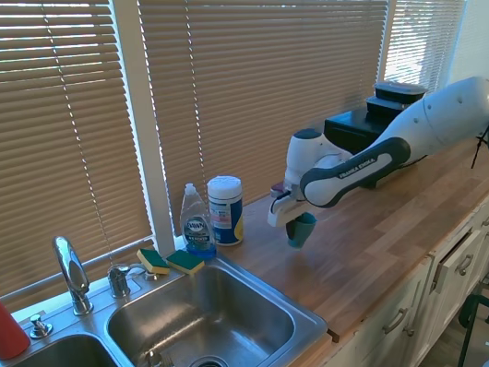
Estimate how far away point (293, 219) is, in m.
1.069
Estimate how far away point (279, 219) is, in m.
0.994
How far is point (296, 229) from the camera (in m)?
1.110
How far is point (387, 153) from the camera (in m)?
0.743
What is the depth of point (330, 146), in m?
0.900
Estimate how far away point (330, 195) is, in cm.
83.2
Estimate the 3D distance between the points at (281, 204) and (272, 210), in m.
0.030
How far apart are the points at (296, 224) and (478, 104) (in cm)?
55.9
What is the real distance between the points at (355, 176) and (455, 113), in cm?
21.4
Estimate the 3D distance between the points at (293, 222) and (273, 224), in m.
0.097
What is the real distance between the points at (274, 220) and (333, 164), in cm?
22.7
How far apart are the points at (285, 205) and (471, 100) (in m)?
0.475
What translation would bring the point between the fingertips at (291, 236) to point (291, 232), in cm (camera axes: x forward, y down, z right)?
-2.7, -1.2, -0.3
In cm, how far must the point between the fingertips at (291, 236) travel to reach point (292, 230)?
4.2
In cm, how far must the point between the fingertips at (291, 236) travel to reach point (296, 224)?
5.5
